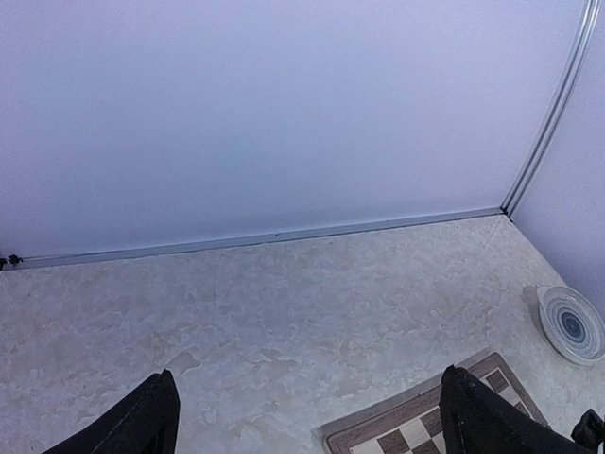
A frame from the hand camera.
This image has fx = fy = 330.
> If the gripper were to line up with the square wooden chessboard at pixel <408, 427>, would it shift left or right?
right
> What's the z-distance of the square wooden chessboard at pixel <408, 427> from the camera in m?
approximately 0.324 m
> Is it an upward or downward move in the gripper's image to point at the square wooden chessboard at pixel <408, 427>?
down
